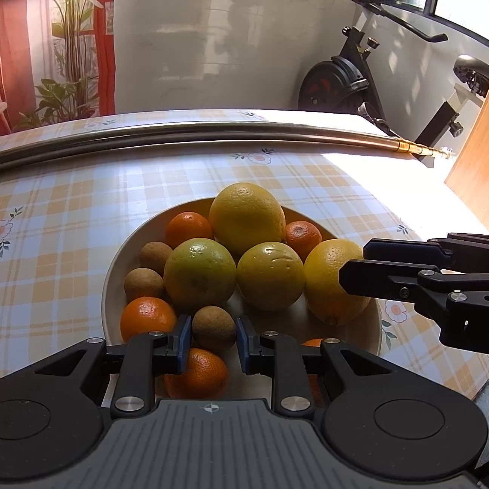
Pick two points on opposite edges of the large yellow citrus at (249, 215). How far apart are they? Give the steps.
Physical span ≈ 5.3 cm
Edges: (212, 228), (279, 205)
Span in the image = √((279 − 212)² + (228 − 205)²) = 71 px
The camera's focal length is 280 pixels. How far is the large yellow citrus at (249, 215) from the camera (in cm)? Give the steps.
Depth = focal length × physical span ÷ span in the image = 280 × 5.3 ÷ 71 = 20.9 cm
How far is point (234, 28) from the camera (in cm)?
105.3
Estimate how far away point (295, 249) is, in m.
0.21
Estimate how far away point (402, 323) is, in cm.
20.3
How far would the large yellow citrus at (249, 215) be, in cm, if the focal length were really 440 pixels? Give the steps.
Depth = focal length × physical span ÷ span in the image = 440 × 5.3 ÷ 71 = 32.8 cm
